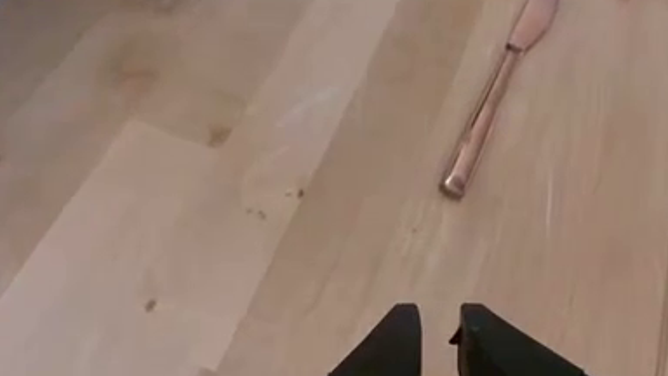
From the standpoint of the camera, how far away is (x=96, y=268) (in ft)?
0.840

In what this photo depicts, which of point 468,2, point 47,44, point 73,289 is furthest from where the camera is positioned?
point 468,2

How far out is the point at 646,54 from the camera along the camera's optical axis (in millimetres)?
358

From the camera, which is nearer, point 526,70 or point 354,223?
point 354,223

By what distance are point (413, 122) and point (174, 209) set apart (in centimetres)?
13.3

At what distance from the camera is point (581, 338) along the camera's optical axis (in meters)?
0.257

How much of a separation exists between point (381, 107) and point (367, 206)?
0.207 feet

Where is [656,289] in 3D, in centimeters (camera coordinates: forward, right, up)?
(27.3, 16.7, -5.2)

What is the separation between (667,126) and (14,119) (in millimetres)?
359

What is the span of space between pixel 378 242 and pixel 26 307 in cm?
15.5

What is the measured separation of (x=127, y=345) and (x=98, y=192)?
76 millimetres

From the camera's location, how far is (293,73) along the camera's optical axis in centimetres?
32.0

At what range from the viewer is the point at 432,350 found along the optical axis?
0.815 ft

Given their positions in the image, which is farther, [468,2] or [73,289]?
[468,2]

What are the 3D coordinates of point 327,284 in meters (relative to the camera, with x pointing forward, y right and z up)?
(0.261, -0.002, -0.045)

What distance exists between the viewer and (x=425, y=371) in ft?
0.799

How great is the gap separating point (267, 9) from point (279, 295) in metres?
0.175

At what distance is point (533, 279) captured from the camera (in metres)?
0.271

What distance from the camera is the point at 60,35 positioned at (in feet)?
1.043

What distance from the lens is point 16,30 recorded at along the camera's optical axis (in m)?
0.317

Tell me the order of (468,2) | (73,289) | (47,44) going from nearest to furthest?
(73,289) → (47,44) → (468,2)

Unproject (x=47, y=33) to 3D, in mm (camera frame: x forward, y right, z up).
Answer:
(318, -149, 80)
